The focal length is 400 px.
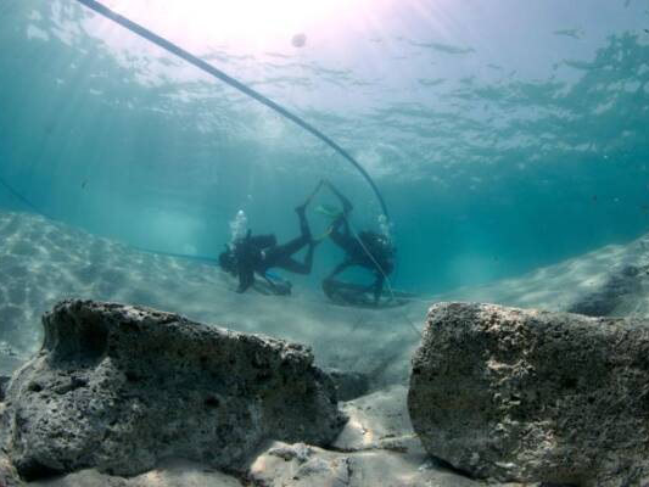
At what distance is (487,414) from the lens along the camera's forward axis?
7.01 feet

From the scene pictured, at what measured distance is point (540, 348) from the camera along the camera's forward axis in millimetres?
2035

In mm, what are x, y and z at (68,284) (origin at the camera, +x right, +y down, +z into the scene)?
(-6057, 969, 9701)

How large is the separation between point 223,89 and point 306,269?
16041 mm

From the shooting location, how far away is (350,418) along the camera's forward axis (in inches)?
128

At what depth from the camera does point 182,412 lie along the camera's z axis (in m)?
2.25

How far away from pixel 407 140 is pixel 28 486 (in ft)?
92.1

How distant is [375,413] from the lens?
346 cm

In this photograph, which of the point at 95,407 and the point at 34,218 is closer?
the point at 95,407

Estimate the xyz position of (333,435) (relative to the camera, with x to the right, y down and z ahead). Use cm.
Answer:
(6, 138, 286)

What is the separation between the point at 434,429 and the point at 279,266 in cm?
980

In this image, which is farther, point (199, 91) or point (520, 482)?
point (199, 91)

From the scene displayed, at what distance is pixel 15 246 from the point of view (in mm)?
10454

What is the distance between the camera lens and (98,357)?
7.61 ft

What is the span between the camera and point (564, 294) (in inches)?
314

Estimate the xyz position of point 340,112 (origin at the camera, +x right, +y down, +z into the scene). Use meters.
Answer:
(1.00, -8.06, 24.57)

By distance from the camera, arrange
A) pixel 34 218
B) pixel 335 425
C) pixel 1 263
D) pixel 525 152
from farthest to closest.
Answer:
pixel 525 152 → pixel 34 218 → pixel 1 263 → pixel 335 425

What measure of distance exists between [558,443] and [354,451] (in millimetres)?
1312

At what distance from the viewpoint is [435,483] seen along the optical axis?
2.10 metres

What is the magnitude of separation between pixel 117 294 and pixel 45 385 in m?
8.40

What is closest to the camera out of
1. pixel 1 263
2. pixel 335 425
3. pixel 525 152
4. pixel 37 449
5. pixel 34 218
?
pixel 37 449

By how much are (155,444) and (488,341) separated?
189 cm

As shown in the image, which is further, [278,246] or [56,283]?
[278,246]
